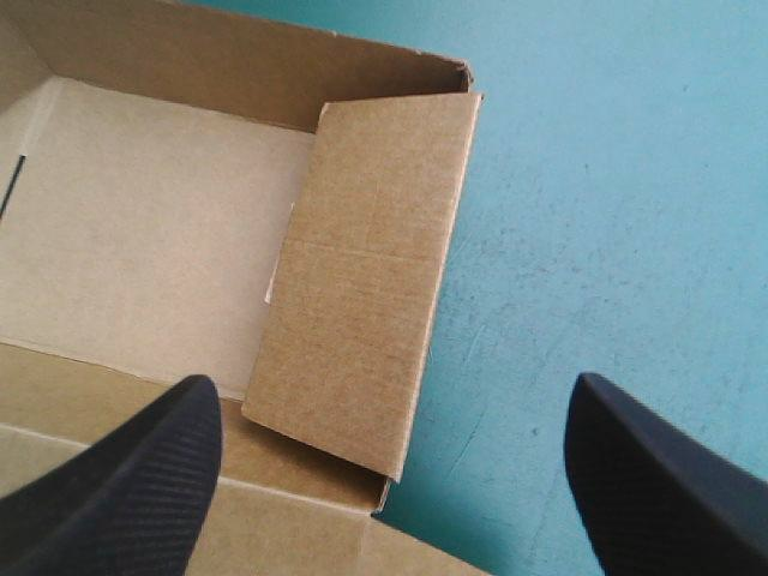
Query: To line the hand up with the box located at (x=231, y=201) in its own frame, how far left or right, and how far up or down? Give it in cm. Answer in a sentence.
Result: It's 10.1 centimeters left and 2.8 centimeters down in the gripper's frame.
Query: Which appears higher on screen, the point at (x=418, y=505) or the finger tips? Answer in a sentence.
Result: In the shot, the finger tips appear higher than the point at (x=418, y=505).
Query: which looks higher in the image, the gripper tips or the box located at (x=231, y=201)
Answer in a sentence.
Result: The box located at (x=231, y=201) is higher in the image.
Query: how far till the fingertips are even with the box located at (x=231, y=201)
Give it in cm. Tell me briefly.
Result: Roughly 27.2 centimeters ahead of the tips.
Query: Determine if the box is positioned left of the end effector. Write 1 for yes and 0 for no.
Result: 1
